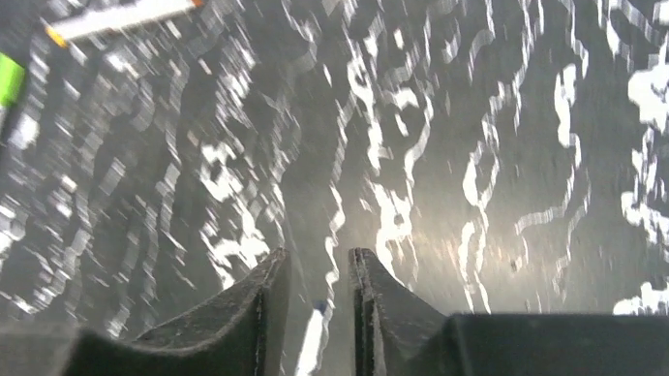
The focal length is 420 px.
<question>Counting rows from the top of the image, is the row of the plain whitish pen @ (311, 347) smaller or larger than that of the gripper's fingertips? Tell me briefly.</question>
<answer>The row number is larger for the plain whitish pen @ (311, 347).</answer>
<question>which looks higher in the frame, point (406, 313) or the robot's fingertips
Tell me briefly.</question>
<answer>The robot's fingertips are higher in the frame.</answer>
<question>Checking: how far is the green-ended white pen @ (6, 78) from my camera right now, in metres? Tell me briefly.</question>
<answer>Estimated at 0.359 m.</answer>
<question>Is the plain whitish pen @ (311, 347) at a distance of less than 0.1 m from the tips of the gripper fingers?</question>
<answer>No.</answer>
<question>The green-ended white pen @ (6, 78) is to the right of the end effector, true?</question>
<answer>No.</answer>
